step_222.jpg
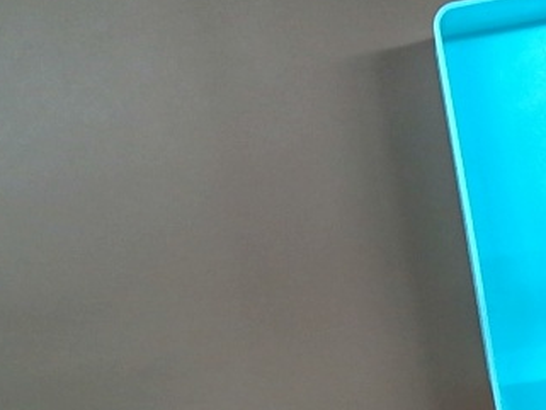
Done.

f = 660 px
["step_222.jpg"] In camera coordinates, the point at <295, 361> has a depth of 570 millimetres.
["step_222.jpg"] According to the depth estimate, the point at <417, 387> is 558 millimetres from the camera.
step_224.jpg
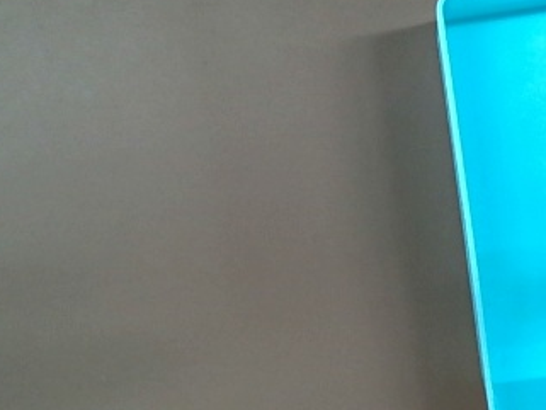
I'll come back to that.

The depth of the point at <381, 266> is 530 millimetres.
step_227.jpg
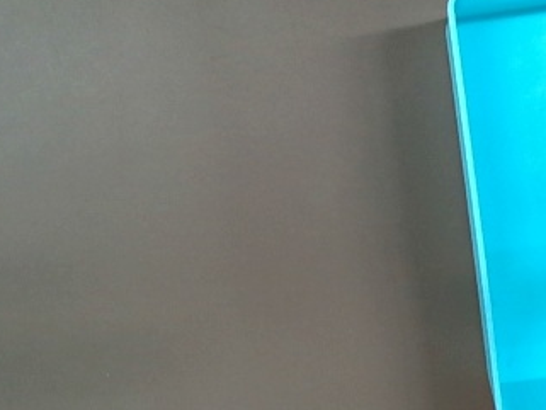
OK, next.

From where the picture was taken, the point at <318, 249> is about 533 millimetres away.
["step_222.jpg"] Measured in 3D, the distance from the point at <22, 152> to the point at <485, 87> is 389 millimetres.
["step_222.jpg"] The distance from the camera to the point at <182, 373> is 586 millimetres.
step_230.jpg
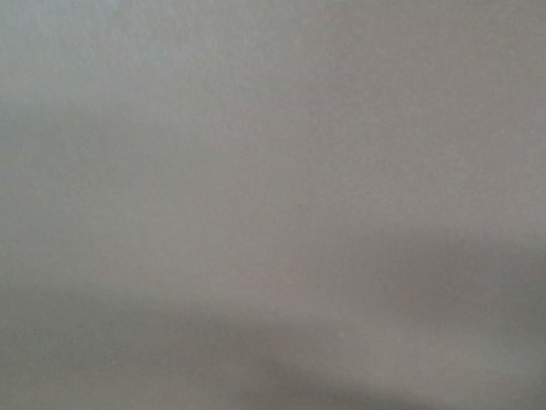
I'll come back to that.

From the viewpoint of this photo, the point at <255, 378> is 250 millimetres away.
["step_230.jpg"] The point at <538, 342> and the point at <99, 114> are 181 millimetres apart.
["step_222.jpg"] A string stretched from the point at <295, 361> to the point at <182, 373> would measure 98 millimetres.
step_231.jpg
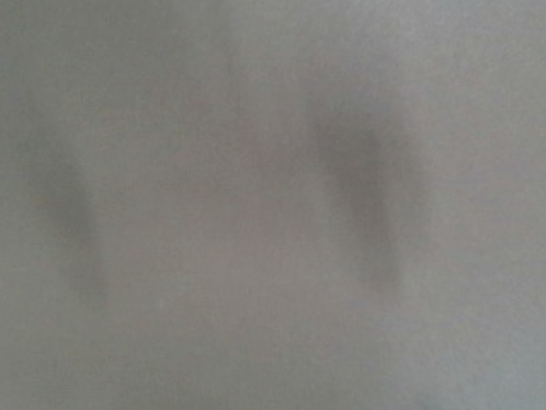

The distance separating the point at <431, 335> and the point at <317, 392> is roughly 41 millimetres.
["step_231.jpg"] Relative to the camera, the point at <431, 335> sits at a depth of 211 millimetres.
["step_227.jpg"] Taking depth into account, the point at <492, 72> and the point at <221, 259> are 262 millimetres apart.
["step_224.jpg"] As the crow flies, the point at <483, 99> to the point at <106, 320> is 358 millimetres.
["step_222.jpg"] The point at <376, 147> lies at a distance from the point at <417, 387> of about 209 millimetres.
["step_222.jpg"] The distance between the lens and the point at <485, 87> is 521 millimetres.
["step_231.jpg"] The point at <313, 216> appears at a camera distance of 210 millimetres.
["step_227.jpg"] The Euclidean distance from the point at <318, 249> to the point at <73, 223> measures 199 millimetres.
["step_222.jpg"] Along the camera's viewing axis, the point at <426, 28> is 520 millimetres out.
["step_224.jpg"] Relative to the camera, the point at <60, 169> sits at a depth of 555 millimetres.
